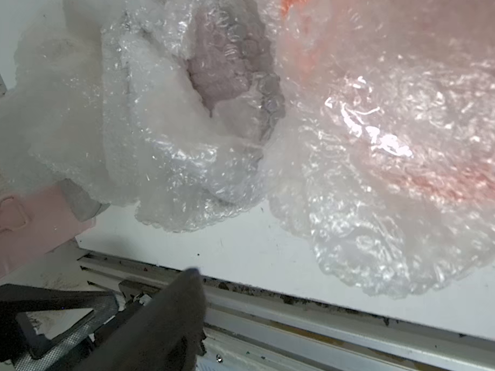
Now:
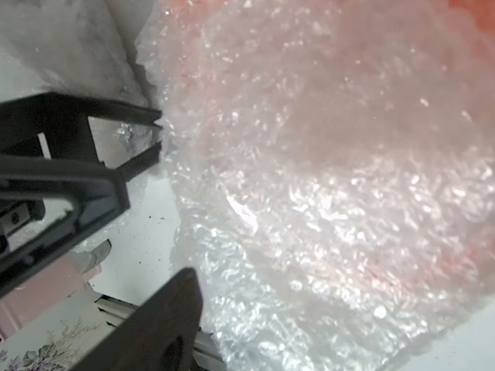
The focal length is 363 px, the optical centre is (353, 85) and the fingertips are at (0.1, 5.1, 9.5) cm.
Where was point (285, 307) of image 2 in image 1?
[384, 206]
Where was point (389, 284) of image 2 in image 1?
[492, 184]
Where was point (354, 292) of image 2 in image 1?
[450, 192]
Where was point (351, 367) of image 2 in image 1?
[440, 264]
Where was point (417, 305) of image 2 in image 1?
out of view
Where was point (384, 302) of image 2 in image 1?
[478, 205]
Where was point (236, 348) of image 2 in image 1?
[330, 242]
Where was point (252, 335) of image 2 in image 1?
[348, 232]
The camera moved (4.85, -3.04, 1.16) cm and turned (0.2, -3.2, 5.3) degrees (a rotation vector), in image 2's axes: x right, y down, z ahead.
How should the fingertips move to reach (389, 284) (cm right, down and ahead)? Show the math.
Match in image 1: (492, 184)
Lens distortion: small
With the camera's turn undone = (492, 184) rotated by (-0.2, 3.2, -5.3) degrees = (525, 173)
Parallax in x = 525 − 389 = 136 px
Pixels from centre = 525 − 353 = 172 px
Depth = (focal length × move right − pixels from centre × move ahead) ÷ parallax = (363 × 4.85 − 172 × 1.16) ÷ 136 = (1760.55 − 199.52) ÷ 136 = 1561.03 ÷ 136 = 11.5 cm
Right of the camera ≈ 1.1 cm
Down from the camera ≈ 5.9 cm
Offset = (right, down, depth) − fingertips = (1.1, 5.9, 11.5) − (0.1, 5.1, 9.5) = (1.0, 0.8, 2.0) cm
Between the fingers? maybe
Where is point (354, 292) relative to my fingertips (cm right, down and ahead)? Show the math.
Match in image 1: (450, 192)
Lens distortion: small
With the camera's turn undone = (450, 192) rotated by (-0.2, 3.2, -5.3) degrees = (482, 185)
Parallax in x = 482 − 354 = 128 px
Pixels from centre = 482 − 353 = 129 px
Depth = (focal length × move right − pixels from centre × move ahead) ÷ parallax = (363 × 4.85 − 129 × 1.16) ÷ 128 = (1760.55 − 149.64) ÷ 128 = 1610.91 ÷ 128 = 12.6 cm
Right of the camera ≈ 0.0 cm
Down from the camera ≈ 6.7 cm
Offset = (right, down, depth) − fingertips = (0.0, 6.7, 12.6) − (0.1, 5.1, 9.5) = (-0.1, 1.6, 3.1) cm
Between the fingers? no
